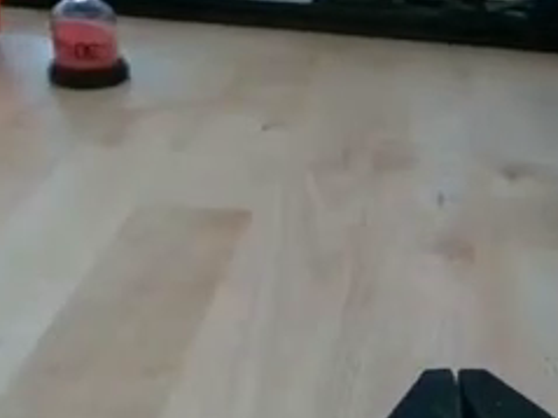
So how much further back is the spot at (489, 59) than the spot at (402, 115), then, in cm? Just the number.
10.1
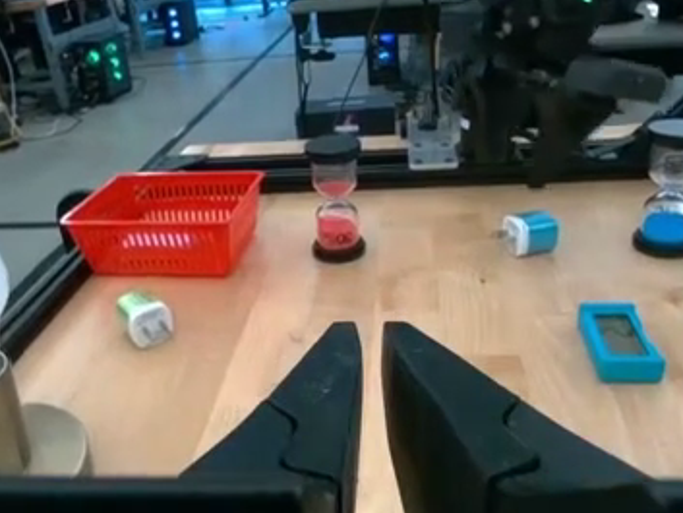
So how much further back is the spot at (149, 248) than the spot at (275, 345), then, in cm? Just the number.
8.5
